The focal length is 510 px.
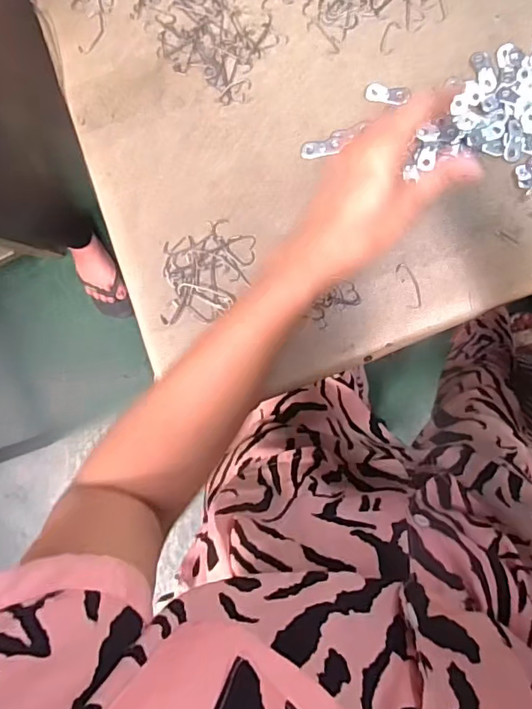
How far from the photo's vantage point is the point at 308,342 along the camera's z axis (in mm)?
435

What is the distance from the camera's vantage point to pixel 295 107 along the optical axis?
431mm

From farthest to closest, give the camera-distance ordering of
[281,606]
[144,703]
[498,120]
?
[498,120]
[281,606]
[144,703]

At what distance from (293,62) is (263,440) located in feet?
1.20

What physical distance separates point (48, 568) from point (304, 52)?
0.42 m

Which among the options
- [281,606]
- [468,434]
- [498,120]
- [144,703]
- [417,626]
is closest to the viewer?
[144,703]

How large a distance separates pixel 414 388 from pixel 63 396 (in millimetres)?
864

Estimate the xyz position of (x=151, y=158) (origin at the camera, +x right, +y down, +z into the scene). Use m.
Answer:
(-0.103, -0.179, 0.455)

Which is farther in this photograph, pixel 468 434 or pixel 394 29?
pixel 468 434

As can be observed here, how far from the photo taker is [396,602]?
1.041ft

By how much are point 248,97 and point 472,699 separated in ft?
1.49

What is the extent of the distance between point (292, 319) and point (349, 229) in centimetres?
6.4

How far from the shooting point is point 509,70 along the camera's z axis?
1.289ft

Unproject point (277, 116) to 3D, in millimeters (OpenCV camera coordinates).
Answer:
(10, -215, 435)

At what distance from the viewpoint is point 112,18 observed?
0.46m

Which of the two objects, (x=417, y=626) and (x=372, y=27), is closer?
(x=417, y=626)

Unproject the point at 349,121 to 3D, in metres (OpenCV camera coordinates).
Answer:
(0.074, -0.206, 0.421)

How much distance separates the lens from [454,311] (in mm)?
412

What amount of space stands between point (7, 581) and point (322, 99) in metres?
0.40

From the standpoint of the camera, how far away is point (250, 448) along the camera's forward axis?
53.6 centimetres

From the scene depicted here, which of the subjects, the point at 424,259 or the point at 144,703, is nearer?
the point at 144,703

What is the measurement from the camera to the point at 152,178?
17.96 inches

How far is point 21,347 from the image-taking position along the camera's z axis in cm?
139.5
